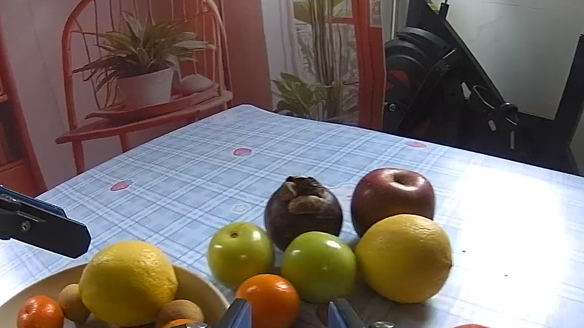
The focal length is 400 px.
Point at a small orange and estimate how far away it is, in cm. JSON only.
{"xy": [273, 299], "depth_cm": 22.4}
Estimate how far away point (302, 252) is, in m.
0.245
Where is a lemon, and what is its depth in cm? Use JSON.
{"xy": [403, 253], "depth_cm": 22.6}
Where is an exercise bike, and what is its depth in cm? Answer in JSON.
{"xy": [442, 96], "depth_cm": 111.1}
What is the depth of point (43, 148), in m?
0.829
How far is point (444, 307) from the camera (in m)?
0.242
